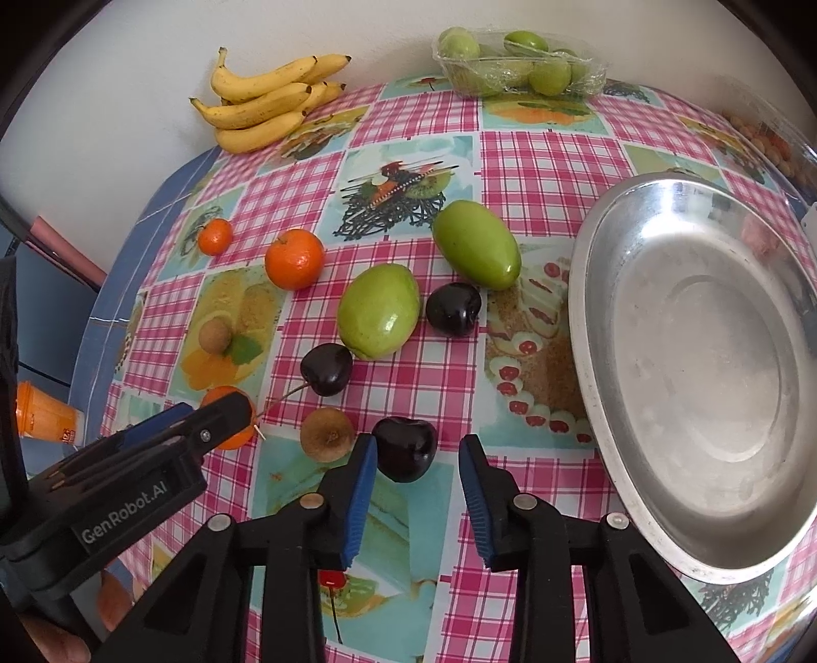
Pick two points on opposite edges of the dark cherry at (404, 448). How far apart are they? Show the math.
True size ~ 2.8 cm
Endpoints: (404, 417), (404, 482)
Apparent size = 482 - 417 = 65 px
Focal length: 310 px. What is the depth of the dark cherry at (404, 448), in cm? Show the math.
Distance from the camera = focal length * true size / apparent size = 310 * 2.8 / 65 = 13.4 cm
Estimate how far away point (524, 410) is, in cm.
13.8
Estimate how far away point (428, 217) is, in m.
0.19
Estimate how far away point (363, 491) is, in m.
0.09
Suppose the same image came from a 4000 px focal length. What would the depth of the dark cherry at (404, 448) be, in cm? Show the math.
Distance from the camera = focal length * true size / apparent size = 4000 * 2.8 / 65 = 172.3 cm
